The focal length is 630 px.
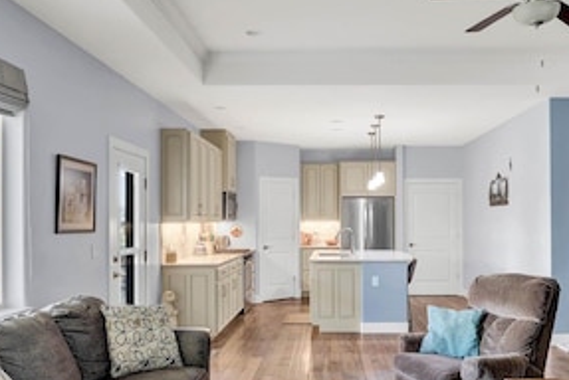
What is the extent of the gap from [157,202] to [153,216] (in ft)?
0.67

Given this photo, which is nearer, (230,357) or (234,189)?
(230,357)

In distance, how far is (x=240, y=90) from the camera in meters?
6.12

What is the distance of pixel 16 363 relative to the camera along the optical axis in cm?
274

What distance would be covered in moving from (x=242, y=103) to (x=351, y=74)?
1.42 m

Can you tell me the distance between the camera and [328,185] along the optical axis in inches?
422

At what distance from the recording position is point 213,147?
7.87 m

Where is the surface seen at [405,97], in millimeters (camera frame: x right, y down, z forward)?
(1253, -936, 6429)

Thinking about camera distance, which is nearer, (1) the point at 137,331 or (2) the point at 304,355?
(1) the point at 137,331

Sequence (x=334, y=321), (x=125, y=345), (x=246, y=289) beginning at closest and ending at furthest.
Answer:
(x=125, y=345), (x=334, y=321), (x=246, y=289)

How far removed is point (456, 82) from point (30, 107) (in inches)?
149

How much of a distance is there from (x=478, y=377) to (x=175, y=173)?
4.16 meters

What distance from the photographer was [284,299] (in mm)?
10061

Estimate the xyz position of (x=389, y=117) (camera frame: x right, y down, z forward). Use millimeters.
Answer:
(1302, -876, 7681)

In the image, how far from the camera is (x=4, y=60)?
3538mm

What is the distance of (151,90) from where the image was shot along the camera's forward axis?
6070mm

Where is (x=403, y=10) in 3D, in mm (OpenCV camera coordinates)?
(893, -1324, 4689)

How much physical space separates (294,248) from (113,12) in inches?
270

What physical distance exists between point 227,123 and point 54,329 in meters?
5.40

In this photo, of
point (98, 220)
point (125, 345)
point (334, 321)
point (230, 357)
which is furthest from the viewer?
point (334, 321)

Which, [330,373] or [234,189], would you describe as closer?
[330,373]

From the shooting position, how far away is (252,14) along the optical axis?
4858 millimetres

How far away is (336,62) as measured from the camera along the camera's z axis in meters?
5.88
